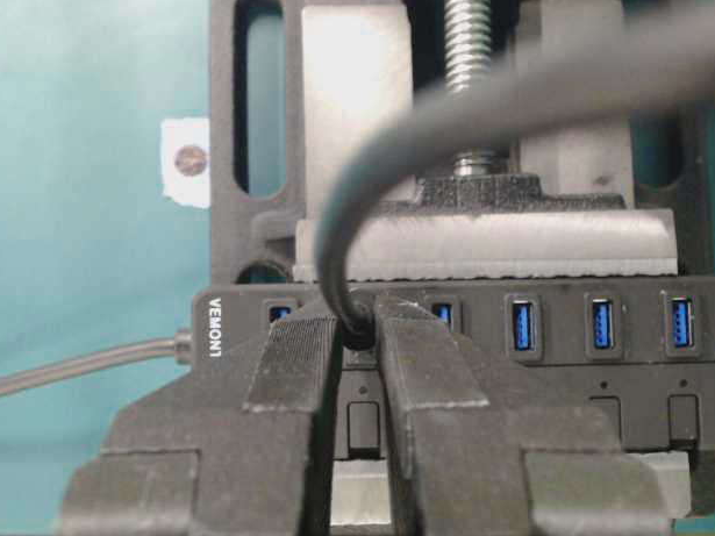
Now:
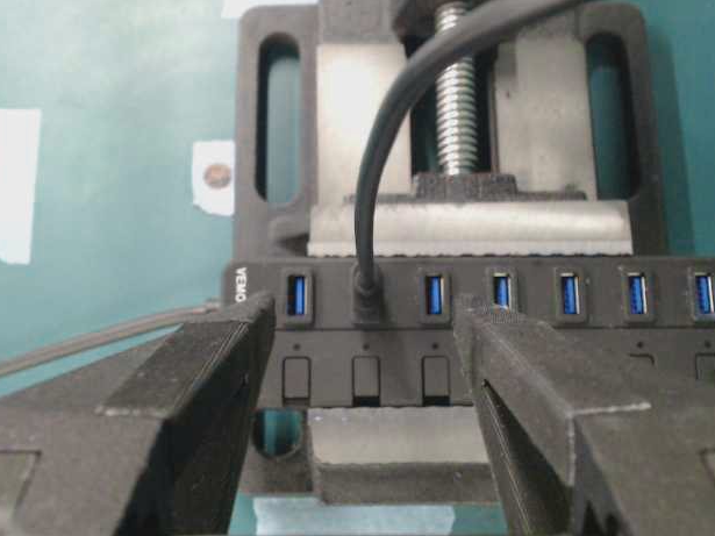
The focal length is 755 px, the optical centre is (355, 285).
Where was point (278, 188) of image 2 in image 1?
[261, 176]
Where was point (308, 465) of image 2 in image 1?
hidden
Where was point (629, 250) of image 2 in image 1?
[674, 269]
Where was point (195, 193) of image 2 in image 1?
[165, 182]
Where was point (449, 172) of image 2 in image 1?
[460, 172]
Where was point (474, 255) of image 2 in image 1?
[491, 277]
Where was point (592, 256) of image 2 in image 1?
[630, 277]
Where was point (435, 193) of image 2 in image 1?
[444, 199]
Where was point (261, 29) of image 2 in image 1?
out of view
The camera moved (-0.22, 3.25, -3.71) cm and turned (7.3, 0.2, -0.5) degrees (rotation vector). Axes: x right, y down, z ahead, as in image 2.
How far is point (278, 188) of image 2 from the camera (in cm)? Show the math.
In image 1: (261, 176)
Lens distortion: small
Corrected for the turn = (261, 176) rotated by (-7.3, -0.2, 0.5) degrees = (260, 272)
Shift in y = 272 - 188 = 84 px
Pixels from centre = 272 - 285 = -13 px
Depth = (focal length · move down - pixels from centre · move ahead) / shift = (755 · 3.25 - (-13) · (-3.71)) / 84 = (2453.75 - 48.23) / 84 = 2405.52 / 84 = 28.6 cm
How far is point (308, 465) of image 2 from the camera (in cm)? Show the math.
In image 1: hidden, so can't triangulate
Estimated depth ≈ 26.1 cm
